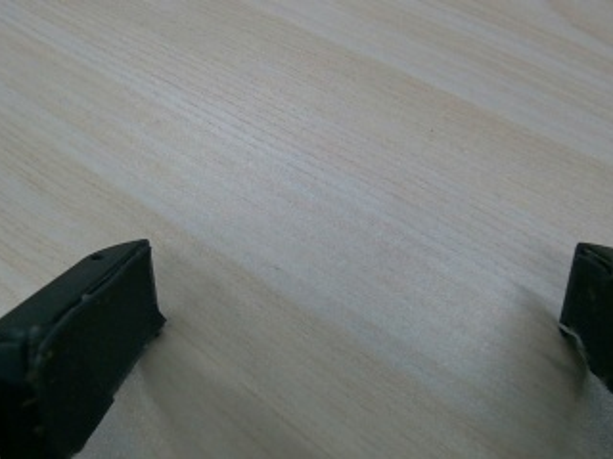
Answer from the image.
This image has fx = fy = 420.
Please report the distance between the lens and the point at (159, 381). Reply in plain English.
It's 9.5 centimeters away.

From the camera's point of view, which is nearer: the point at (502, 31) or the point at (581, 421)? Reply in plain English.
It's the point at (581, 421).

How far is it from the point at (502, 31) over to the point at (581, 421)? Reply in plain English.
approx 12.3 centimeters

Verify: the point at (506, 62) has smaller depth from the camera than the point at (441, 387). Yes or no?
No.

